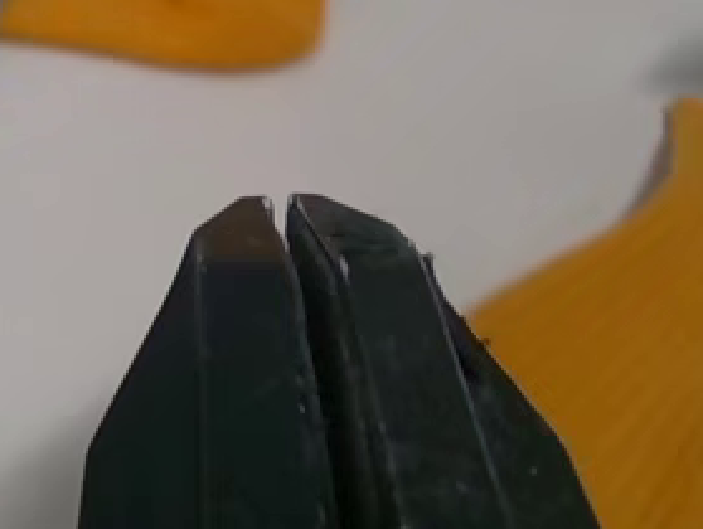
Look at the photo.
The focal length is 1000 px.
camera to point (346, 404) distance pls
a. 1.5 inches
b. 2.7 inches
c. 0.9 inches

b. 2.7 inches

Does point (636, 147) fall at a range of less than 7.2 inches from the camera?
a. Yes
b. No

b. No

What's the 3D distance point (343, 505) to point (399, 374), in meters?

0.010 meters

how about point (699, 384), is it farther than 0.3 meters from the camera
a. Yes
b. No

b. No

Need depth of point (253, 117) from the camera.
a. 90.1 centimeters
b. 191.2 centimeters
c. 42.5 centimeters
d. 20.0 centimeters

d. 20.0 centimeters

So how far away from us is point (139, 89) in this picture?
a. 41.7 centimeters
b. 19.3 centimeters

b. 19.3 centimeters

